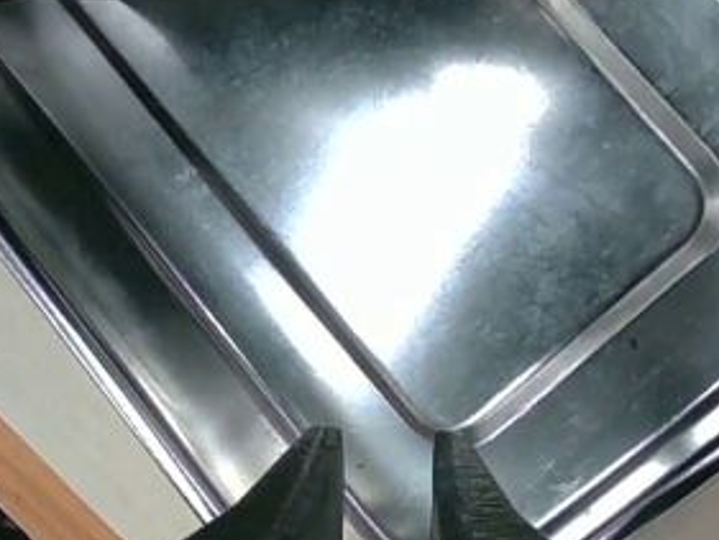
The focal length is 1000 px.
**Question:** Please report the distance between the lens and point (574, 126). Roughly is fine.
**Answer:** The distance from the camera to point (574, 126) is 220 mm.

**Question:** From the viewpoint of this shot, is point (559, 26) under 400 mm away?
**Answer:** yes

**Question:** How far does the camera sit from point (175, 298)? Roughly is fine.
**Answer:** The range from the camera to point (175, 298) is 257 mm.

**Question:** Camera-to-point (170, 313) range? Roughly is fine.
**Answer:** In this image, the depth of point (170, 313) is roughly 255 mm.

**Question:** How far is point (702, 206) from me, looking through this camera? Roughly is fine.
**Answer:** From where the picture was taken, point (702, 206) is about 211 mm away.

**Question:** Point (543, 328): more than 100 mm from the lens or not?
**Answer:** yes

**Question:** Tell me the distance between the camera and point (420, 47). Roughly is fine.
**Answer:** The distance from the camera to point (420, 47) is 233 mm.

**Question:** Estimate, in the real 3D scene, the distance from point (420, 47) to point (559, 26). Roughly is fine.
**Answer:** Point (559, 26) lies at a distance from point (420, 47) of about 32 mm.

